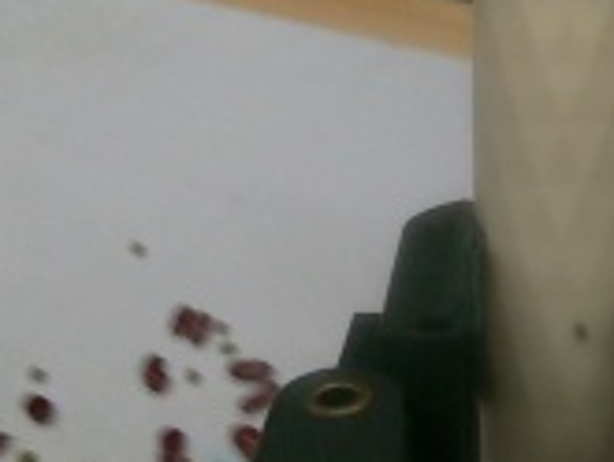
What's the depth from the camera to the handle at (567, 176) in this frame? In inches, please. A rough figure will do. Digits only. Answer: 3
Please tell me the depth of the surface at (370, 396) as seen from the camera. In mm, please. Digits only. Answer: 74
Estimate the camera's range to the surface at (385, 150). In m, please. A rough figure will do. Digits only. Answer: 0.39
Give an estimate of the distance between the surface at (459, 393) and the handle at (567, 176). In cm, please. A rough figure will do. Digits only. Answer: 3
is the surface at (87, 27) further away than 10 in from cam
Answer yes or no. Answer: yes
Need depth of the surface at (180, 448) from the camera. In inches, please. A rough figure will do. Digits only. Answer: 11
